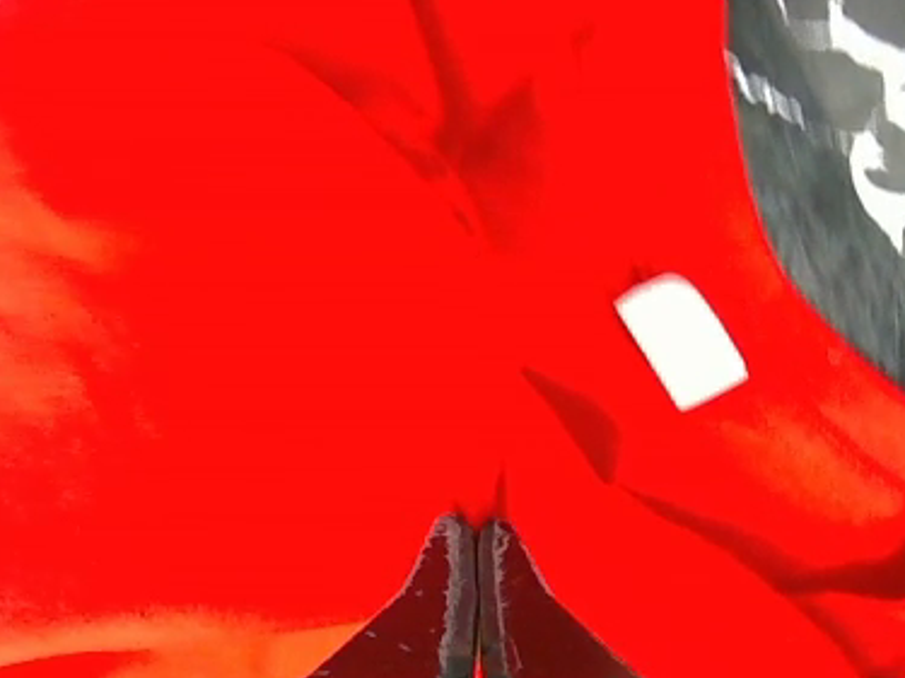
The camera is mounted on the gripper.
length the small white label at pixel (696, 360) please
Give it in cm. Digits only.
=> 2.8
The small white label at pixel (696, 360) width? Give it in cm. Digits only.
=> 1.7
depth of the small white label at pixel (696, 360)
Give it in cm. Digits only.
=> 20.1
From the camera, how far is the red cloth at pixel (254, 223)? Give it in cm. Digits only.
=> 20.1
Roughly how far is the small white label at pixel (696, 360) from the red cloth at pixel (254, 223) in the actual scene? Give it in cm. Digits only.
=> 9.8
